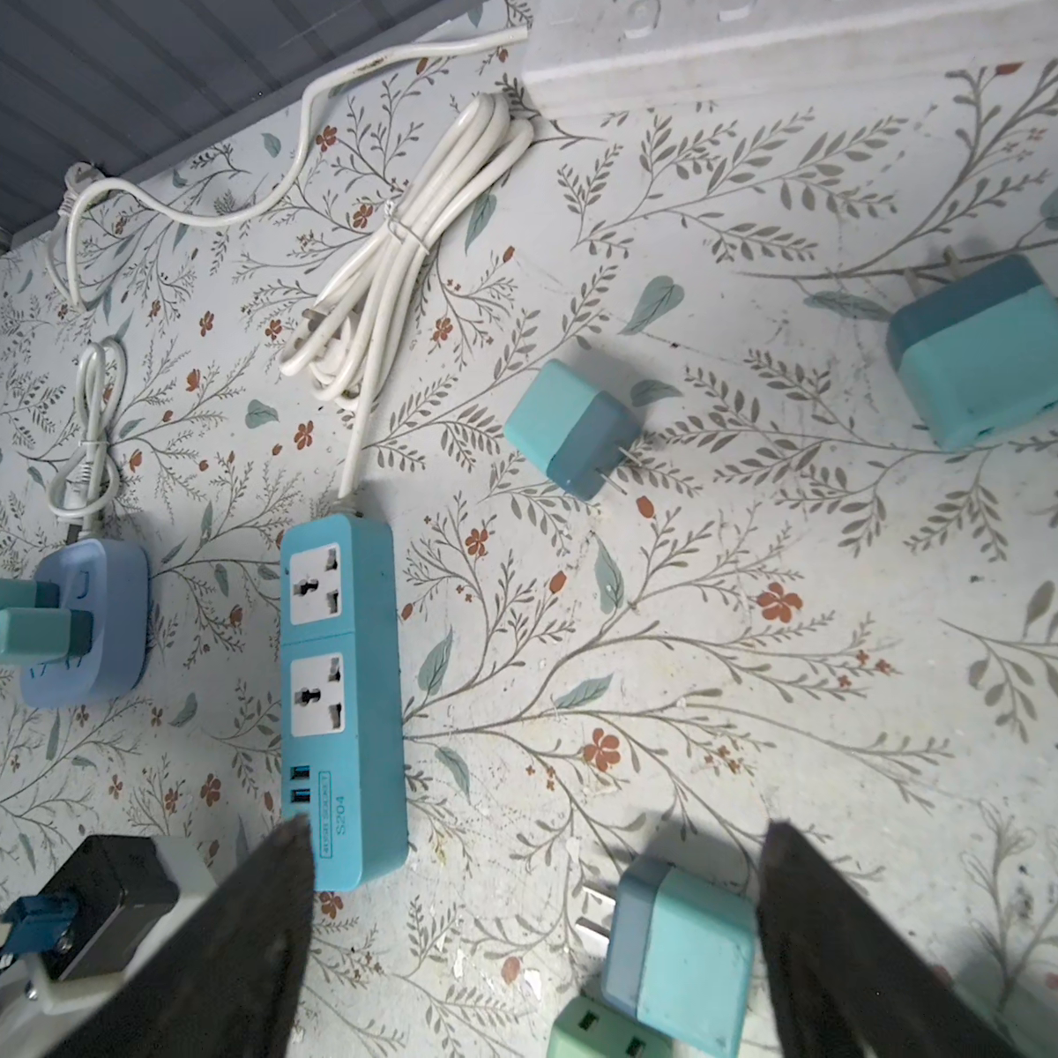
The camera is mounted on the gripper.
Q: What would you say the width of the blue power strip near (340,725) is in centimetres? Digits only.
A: 5.6
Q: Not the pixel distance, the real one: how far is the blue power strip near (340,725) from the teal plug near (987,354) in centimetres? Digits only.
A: 28.4
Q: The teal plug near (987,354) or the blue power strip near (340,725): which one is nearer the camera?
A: teal plug
